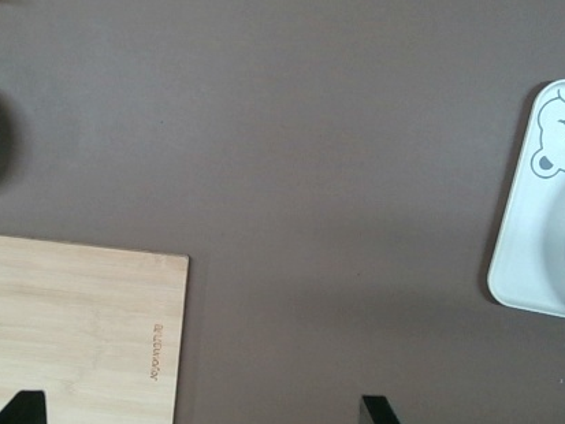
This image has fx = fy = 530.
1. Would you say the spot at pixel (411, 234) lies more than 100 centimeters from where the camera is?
No
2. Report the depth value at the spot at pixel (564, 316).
65.2 centimeters
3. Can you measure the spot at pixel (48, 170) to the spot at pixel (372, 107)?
38.0 centimeters
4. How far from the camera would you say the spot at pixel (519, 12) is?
61.6 centimeters
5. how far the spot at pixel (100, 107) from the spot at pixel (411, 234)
38.8 centimeters
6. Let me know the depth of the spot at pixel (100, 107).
59.3 centimeters
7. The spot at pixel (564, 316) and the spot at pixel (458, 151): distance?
23.6 centimeters
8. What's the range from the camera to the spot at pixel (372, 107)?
61.5 centimeters
